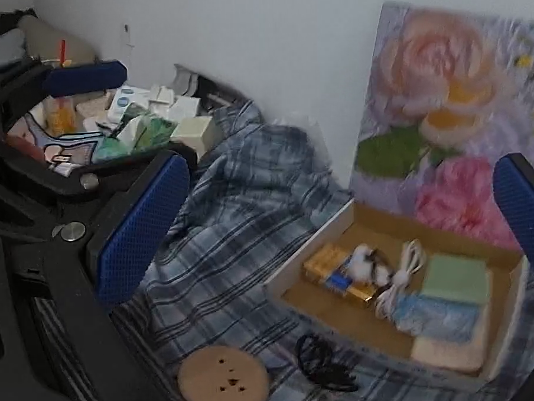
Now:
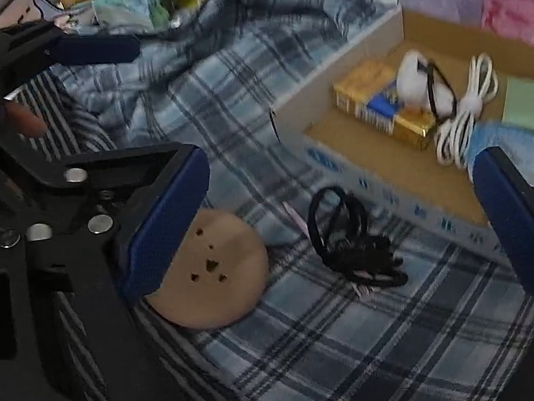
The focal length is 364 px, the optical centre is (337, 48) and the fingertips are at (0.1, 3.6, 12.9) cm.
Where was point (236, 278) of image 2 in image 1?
[250, 388]
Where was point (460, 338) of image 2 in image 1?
out of view
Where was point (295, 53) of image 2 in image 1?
[271, 230]
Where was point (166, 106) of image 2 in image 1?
[170, 261]
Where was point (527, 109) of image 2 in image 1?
[440, 283]
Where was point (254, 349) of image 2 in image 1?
out of view
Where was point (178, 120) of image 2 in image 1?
[182, 274]
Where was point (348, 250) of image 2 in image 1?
[321, 371]
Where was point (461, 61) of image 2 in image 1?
[397, 239]
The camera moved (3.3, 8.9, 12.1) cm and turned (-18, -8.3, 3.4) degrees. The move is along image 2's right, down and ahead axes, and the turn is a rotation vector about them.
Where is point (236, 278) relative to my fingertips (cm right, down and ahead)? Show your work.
Match in image 1: (250, 388)
Lens distortion: too large to triangulate
Estimated depth ≈ 16.4 cm
Right of the camera ≈ -5.5 cm
Down from the camera ≈ 12.5 cm
Offset = (right, down, depth) − fingertips = (-5.5, 12.5, 16.4) − (0.1, 3.6, 12.9) = (-5.6, 8.9, 3.5) cm
Between the fingers? no
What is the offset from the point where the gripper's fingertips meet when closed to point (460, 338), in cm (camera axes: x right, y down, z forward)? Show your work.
Match in image 1: out of view, so can't triangulate
Estimated depth ≈ 13.7 cm
Right of the camera ≈ 6.4 cm
Down from the camera ≈ 15.1 cm
Offset = (right, down, depth) − fingertips = (6.4, 15.1, 13.7) − (0.1, 3.6, 12.9) = (6.3, 11.5, 0.8) cm
Between the fingers? no
